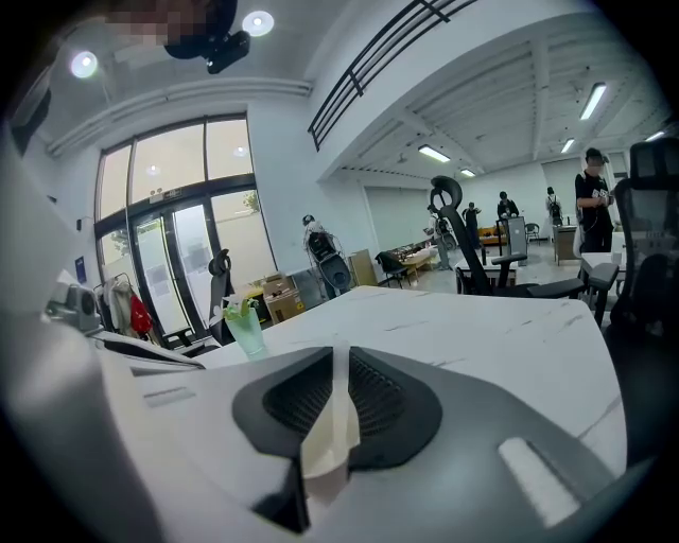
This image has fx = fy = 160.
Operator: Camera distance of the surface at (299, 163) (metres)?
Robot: About 2.835 m
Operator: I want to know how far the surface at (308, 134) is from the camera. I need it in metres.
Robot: About 2.861 m
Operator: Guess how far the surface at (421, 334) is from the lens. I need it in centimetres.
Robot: About 28.5 cm
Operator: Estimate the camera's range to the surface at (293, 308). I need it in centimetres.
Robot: About 207.8 cm
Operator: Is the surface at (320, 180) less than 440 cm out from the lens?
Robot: Yes
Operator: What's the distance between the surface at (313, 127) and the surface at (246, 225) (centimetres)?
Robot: About 252.4 cm
